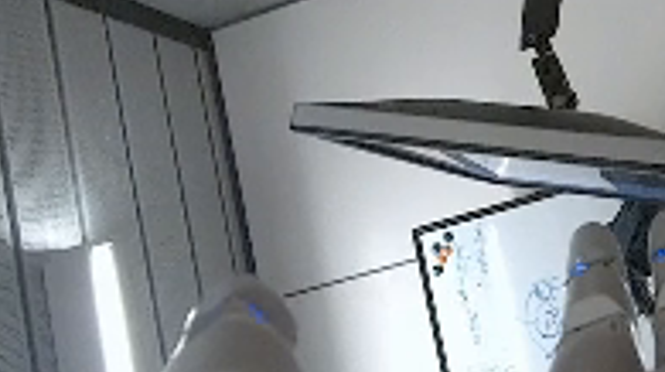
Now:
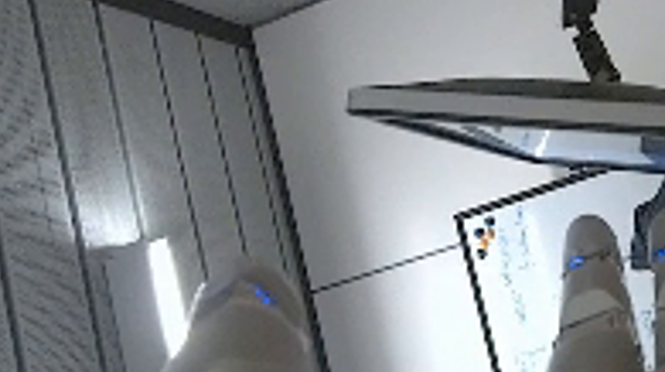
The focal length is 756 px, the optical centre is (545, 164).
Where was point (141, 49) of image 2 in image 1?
[94, 48]
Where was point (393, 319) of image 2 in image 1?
[347, 332]
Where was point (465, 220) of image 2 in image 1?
[423, 234]
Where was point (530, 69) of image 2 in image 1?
[489, 91]
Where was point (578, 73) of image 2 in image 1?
[535, 97]
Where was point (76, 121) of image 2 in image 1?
[20, 120]
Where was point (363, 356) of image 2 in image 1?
[313, 370]
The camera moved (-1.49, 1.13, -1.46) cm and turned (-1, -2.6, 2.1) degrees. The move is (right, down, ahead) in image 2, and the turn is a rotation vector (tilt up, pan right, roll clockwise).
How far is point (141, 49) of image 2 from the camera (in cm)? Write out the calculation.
Same point in image 1: (94, 48)
Lens distortion: small, but non-square pixels can throw off triangulation
Depth by eye: about 208.2 cm
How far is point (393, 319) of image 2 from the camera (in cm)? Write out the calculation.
Same point in image 1: (347, 332)
Lens distortion: small, but non-square pixels can throw off triangulation
Depth by eye: about 243.8 cm
